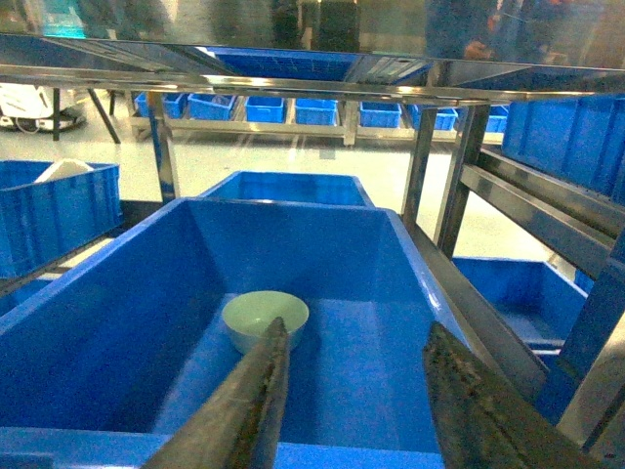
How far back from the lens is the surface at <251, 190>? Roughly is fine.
Close to 1.04 meters.
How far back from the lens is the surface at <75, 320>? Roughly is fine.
Close to 0.35 meters.
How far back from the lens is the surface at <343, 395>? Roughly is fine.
Close to 0.47 meters.
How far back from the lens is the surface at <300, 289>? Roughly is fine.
Close to 0.68 meters.
